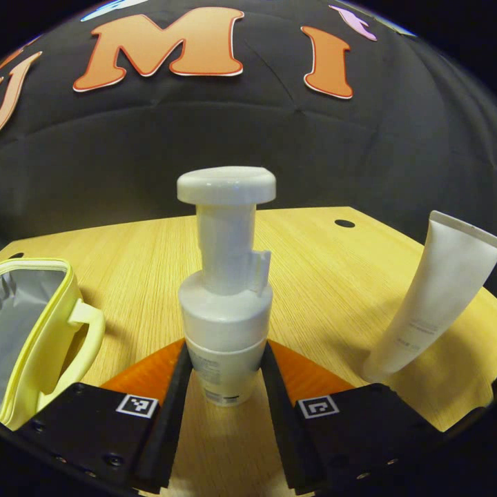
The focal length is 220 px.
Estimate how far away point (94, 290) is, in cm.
29.4
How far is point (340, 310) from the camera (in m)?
0.246
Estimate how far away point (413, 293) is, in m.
0.111
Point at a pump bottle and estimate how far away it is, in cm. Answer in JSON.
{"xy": [225, 304], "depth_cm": 9.6}
